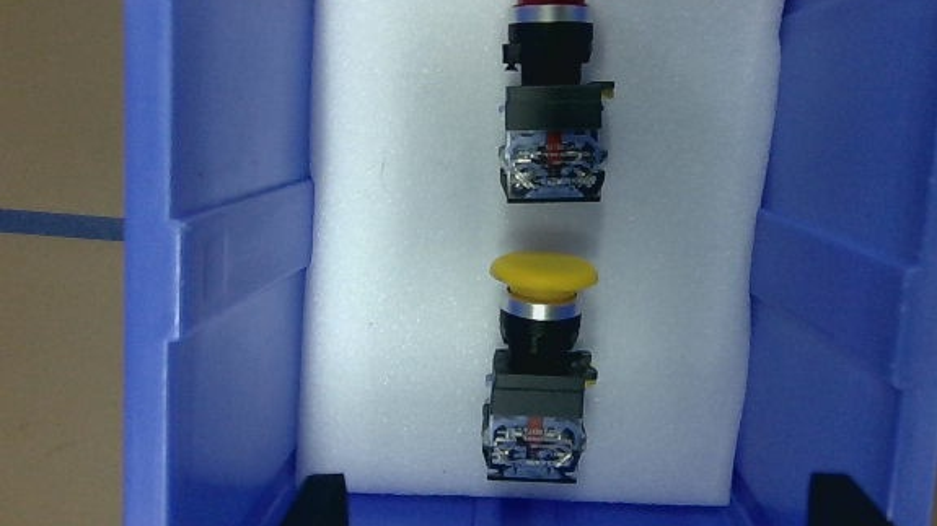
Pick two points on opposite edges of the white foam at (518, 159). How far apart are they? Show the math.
True size: about 16.9 cm
Opposite edges: (313, 151), (764, 169)
Apparent size = sqrt((764 - 313)^2 + (169 - 151)^2) = 451 px
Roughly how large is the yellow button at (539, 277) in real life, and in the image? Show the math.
True size: about 3.6 cm
Opposite edges: (492, 275), (596, 280)
Apparent size = sqrt((596 - 492)^2 + (280 - 275)^2) = 104 px
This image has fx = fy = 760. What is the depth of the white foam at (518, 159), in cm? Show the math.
Depth = focal length * true size / apparent size = 760 * 16.9 / 451 = 28.5 cm
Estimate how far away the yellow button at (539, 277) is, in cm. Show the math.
Depth = focal length * true size / apparent size = 760 * 3.6 / 104 = 26.3 cm
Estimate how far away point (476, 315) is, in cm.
29.1
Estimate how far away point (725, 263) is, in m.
0.29
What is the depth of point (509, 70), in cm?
26.5
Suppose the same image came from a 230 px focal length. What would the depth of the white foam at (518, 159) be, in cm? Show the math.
Depth = focal length * true size / apparent size = 230 * 16.9 / 451 = 8.6 cm
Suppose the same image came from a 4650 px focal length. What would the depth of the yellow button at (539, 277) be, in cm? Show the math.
Depth = focal length * true size / apparent size = 4650 * 3.6 / 104 = 161.0 cm
